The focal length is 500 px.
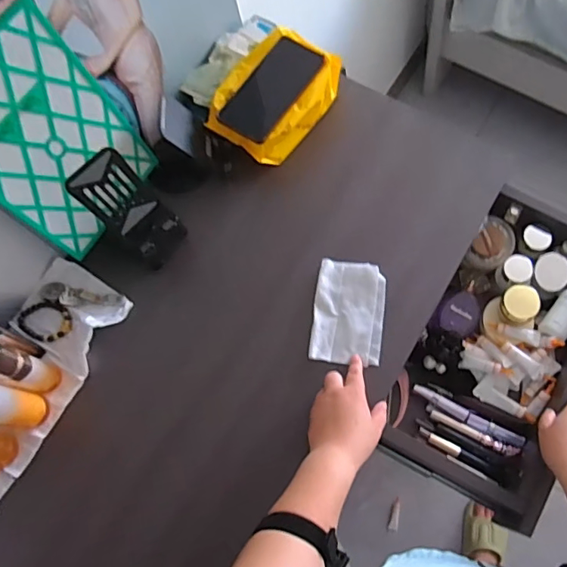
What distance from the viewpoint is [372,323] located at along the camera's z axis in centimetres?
64.6

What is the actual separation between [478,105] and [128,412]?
1.473 meters

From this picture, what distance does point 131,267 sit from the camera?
0.739 metres

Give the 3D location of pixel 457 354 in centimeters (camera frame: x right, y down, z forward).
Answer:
(25.3, 10.4, 67.9)

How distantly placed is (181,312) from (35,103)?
268 millimetres

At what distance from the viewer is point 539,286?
0.693 metres

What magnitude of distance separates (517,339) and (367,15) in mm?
1109

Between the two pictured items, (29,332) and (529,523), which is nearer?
(529,523)

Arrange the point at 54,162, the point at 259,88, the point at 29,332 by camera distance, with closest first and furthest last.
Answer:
the point at 54,162 < the point at 29,332 < the point at 259,88

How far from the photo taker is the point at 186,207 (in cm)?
75.4

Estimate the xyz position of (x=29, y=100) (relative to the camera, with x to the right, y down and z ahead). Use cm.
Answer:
(-24.4, -17.8, 59.6)

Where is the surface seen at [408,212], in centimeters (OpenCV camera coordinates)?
(18.2, -9.7, 69.9)

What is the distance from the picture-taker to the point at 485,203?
696 millimetres

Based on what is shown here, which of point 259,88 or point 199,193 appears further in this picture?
point 259,88

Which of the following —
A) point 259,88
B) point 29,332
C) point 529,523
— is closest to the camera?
point 529,523

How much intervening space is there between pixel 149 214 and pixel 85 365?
210 mm

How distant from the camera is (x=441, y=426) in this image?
26.57 inches

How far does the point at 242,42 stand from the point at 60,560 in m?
0.737

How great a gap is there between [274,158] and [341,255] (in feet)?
0.557

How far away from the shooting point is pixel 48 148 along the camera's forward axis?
62.8 cm

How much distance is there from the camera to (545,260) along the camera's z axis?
0.700 m

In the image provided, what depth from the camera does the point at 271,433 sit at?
24.31 inches
